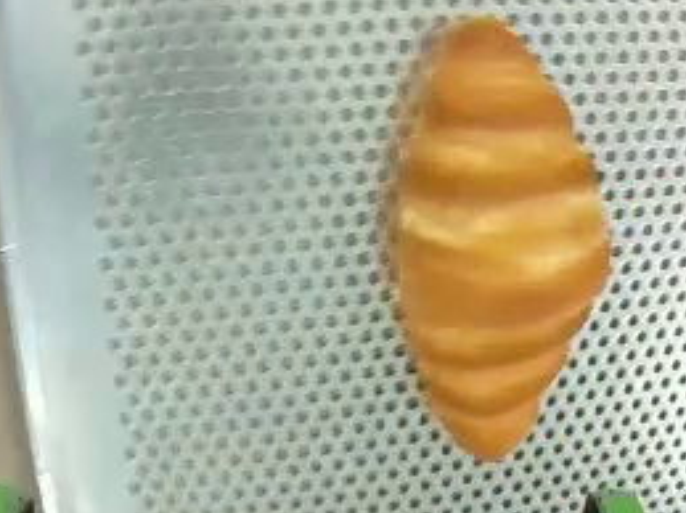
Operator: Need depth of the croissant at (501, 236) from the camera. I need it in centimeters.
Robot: Around 27.4 cm
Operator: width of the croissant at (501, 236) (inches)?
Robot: Around 2.6 in
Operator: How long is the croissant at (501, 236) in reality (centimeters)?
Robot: Around 14.2 cm
